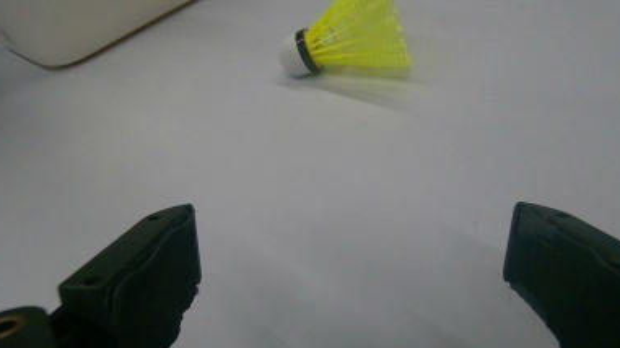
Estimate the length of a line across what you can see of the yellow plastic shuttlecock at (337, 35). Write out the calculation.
Actual size ≈ 7.4 cm
Edge pixels: (284, 40), (403, 31)
Apparent size = √((403 - 284)² + (40 - 31)²) = 119 px
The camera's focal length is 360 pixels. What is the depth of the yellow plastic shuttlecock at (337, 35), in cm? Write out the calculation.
Distance = focal length · actual size / apparent size = 360 · 7.4 / 119 = 22.4 cm
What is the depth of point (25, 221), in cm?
19.1
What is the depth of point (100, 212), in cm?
18.6
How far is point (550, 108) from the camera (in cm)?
18.4
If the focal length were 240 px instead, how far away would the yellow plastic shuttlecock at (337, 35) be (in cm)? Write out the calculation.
Distance = focal length · actual size / apparent size = 240 · 7.4 / 119 = 14.9 cm
